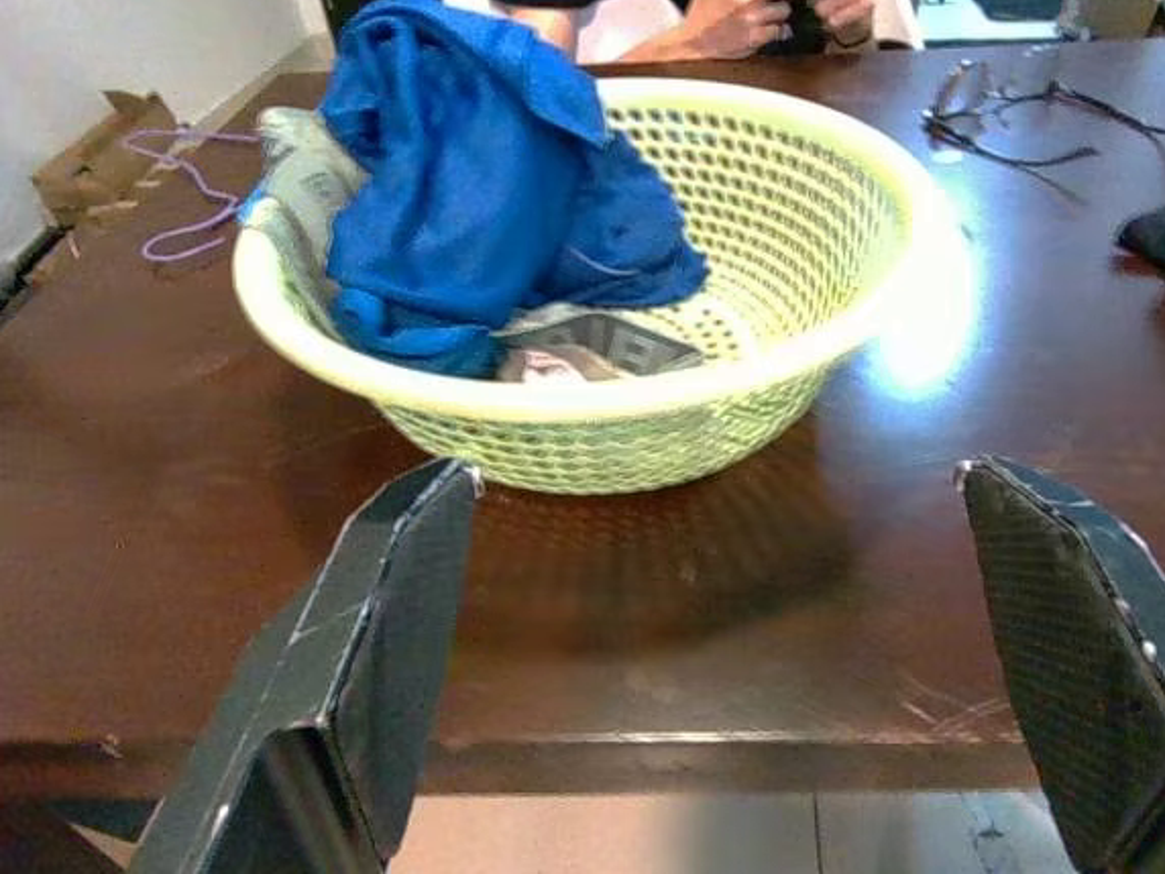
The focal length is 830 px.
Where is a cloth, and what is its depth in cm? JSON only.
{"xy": [500, 202], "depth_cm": 38.5}
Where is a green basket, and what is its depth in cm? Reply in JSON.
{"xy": [807, 206], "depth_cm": 42.8}
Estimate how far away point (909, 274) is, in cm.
29.6
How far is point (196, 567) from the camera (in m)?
0.317
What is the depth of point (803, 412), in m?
0.359
